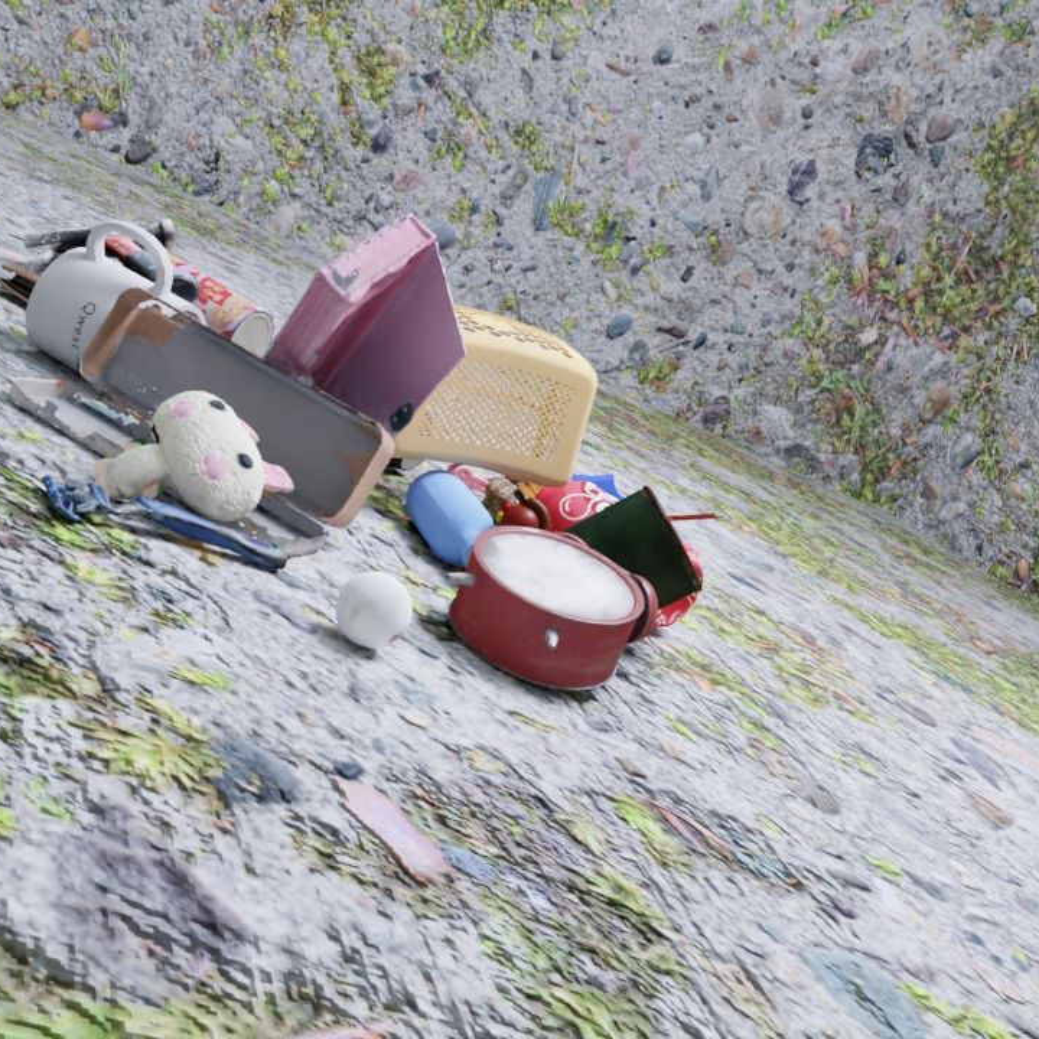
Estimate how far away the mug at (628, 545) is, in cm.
95.9
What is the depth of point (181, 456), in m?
0.729
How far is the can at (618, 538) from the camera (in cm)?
105.6
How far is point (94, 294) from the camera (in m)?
0.909
